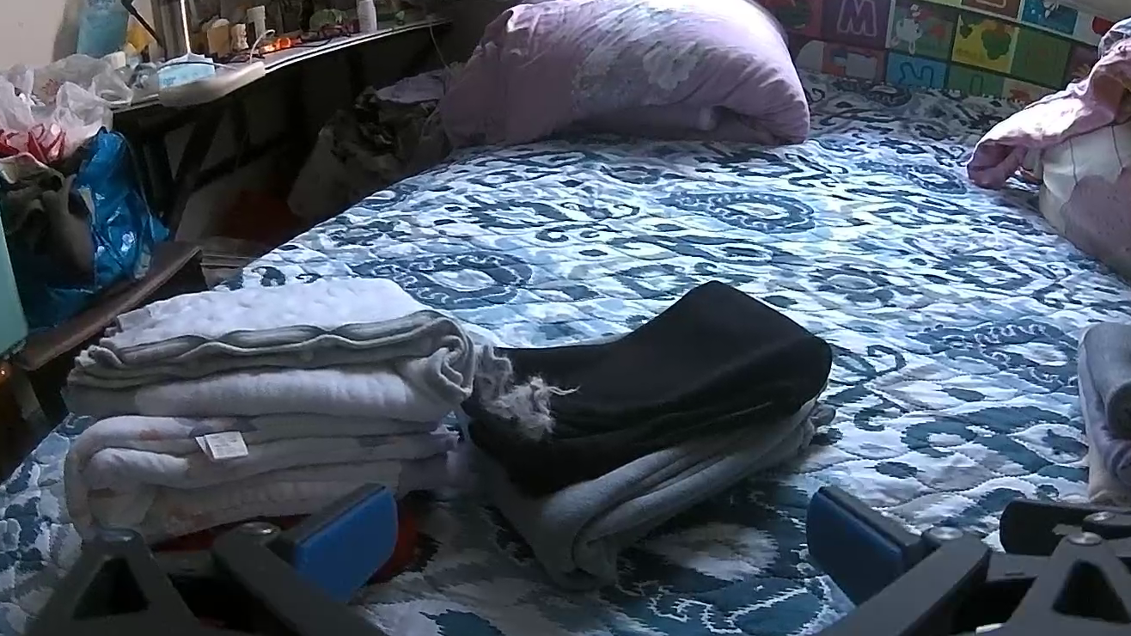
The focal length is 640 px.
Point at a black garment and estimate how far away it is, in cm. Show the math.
Position in the image: (720, 362)
Edges: (471, 438), (805, 331)
Size in the image = √((805 - 471)² + (438 - 331)²) = 351 px
Physical size ≈ 22.8 cm
Distance from the camera = focal length · physical size / size in the image = 640 · 22.8 / 351 = 41.6 cm
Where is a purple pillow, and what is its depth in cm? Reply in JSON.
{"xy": [630, 56], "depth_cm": 103.5}
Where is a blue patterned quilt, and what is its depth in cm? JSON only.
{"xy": [954, 308], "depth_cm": 61.8}
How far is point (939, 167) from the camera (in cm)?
107.4
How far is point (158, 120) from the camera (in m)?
0.989
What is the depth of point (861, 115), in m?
1.360
